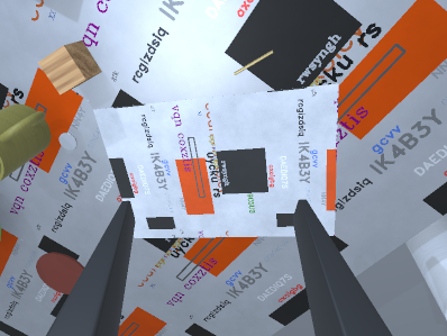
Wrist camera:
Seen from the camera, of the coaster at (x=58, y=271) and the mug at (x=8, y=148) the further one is the coaster.
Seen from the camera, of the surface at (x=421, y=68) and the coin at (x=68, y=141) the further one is the coin at (x=68, y=141).
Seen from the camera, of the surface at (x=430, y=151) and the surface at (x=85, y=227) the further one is the surface at (x=85, y=227).
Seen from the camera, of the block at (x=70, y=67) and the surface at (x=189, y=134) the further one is the surface at (x=189, y=134).
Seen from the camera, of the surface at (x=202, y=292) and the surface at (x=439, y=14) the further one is the surface at (x=202, y=292).
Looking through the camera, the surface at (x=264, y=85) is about 0.38 m away.
